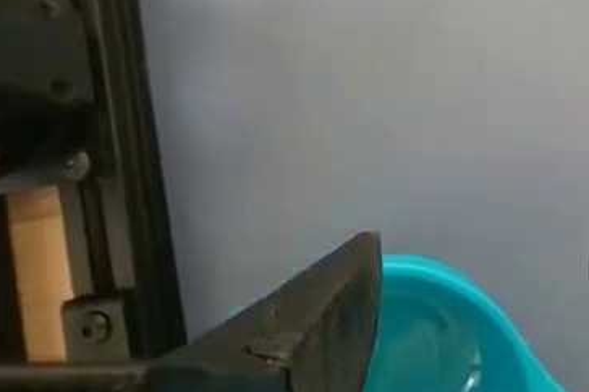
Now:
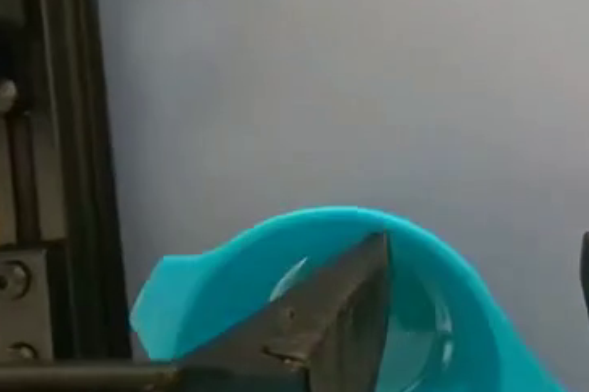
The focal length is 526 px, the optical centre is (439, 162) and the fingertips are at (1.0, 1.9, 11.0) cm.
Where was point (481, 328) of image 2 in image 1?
[510, 357]
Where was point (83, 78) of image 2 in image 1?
[141, 141]
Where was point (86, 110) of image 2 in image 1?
[145, 170]
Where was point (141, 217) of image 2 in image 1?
[195, 263]
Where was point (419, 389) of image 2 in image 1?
out of view
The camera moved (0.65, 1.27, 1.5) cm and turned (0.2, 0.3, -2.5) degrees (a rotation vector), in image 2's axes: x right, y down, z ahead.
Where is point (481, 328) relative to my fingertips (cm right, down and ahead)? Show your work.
Match in image 1: (510, 357)
Lens distortion: small
Without the rotation = (510, 357) rotated by (-0.2, -0.3, 2.5) degrees = (499, 362)
Disparity in y = 362 - 328 = 34 px
Pixels from centre = 362 - 162 = 200 px
Depth = (focal length * move down - pixels from centre * move ahead) / disparity = (526 * 1.27 - 200 * 1.5) / 34 = (668.02 - 300) / 34 = 368.02 / 34 = 10.8 cm
Right of the camera = (x - centre x) * depth / focal length = (481 - 439) * 10.8 / 526 = 0.9 cm
Down from the camera = (y - centre y) * depth / focal length = (328 - 162) * 10.8 / 526 = 3.4 cm
From the fingertips = (right, down, depth) - fingertips = (0.9, 3.4, 10.8) - (1.0, 1.9, 11.0) = (-0.1, 1.5, -0.2) cm
Would the fingertips close on that exact spot? maybe
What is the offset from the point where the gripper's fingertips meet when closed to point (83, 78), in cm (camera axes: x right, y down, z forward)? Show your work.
Match in image 1: (141, 141)
Lens distortion: small
Without the rotation = (141, 141) rotated by (-0.2, -0.3, 2.5) degrees = (139, 130)
Disparity in x = 139 - 83 = 56 px
Pixels from centre = 139 - 439 = -300 px
Depth = (focal length * move right - pixels from centre * move ahead) / disparity = (526 * 0.65 - (-300) * 1.5) / 56 = (341.9 - (-450)) / 56 = 791.9 / 56 = 14.1 cm
Right of the camera: about -9.7 cm
Down from the camera: about -2.3 cm
From the fingertips = (right, down, depth) - fingertips = (-9.7, -2.3, 14.1) - (1.0, 1.9, 11.0) = (-10.7, -4.2, 3.1) cm
Would the fingertips close on that exact spot? no
